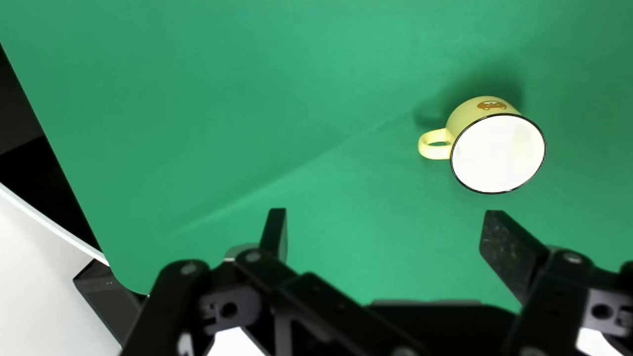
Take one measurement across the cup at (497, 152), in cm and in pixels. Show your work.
Physical span ≈ 11.2 cm
Opposite edges: (449, 117), (531, 177)
Apparent span = sqrt((531 - 449)^2 + (177 - 117)^2) = 102 px
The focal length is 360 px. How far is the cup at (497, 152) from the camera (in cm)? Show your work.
Depth = focal length * physical span / apparent span = 360 * 11.2 / 102 = 39.5 cm
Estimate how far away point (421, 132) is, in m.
0.472
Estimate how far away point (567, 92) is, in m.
0.421
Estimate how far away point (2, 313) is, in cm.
97.4
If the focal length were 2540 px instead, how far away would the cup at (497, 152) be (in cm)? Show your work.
Depth = focal length * physical span / apparent span = 2540 * 11.2 / 102 = 278.9 cm
